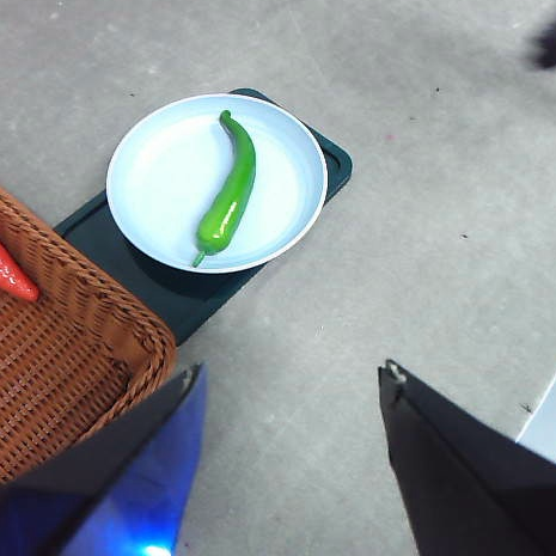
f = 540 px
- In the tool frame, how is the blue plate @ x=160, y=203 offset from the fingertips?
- 12.4 centimetres left, then 4.7 centimetres down, then 37.9 centimetres forward
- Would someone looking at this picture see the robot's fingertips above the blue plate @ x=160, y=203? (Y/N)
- N
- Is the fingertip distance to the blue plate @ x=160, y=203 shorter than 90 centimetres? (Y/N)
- Y
